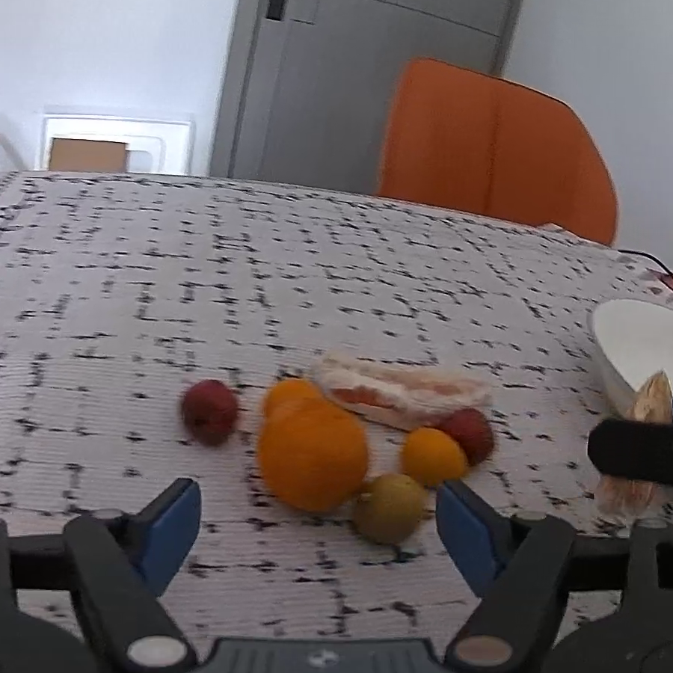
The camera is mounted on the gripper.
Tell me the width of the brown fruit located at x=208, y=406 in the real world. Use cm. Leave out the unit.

2.3

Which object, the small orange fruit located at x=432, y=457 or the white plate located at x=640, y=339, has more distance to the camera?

white plate

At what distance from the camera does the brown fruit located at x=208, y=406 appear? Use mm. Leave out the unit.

204

